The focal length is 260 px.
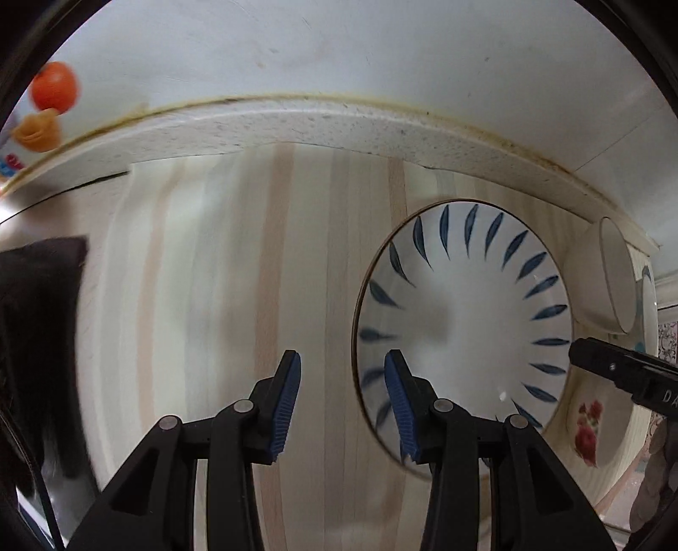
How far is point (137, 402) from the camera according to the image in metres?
0.119

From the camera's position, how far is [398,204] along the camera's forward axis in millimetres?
170

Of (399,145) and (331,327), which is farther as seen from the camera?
(399,145)

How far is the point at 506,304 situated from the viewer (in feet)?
0.523

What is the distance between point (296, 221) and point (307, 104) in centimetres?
8.2

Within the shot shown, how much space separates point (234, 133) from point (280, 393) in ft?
0.586

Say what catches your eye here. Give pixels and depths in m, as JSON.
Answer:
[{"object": "blue-leaf plate", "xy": [462, 314], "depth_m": 0.154}, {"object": "wooden board", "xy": [212, 297], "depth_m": 0.141}]

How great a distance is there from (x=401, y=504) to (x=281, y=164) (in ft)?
0.823

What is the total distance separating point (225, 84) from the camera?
122mm

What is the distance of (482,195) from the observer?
18.5 centimetres

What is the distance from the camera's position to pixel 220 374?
0.133 metres

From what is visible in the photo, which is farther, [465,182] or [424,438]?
[465,182]

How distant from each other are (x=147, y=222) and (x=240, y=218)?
2.96 inches

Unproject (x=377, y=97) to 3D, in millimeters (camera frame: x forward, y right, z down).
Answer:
(142, 25, -129)

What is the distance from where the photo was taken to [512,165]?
0.590ft

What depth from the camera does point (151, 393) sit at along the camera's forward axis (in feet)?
0.403

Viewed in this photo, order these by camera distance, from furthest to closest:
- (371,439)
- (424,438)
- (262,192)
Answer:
(262,192) → (371,439) → (424,438)

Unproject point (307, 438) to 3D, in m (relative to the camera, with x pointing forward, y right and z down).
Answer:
(0.132, -0.020, 0.088)
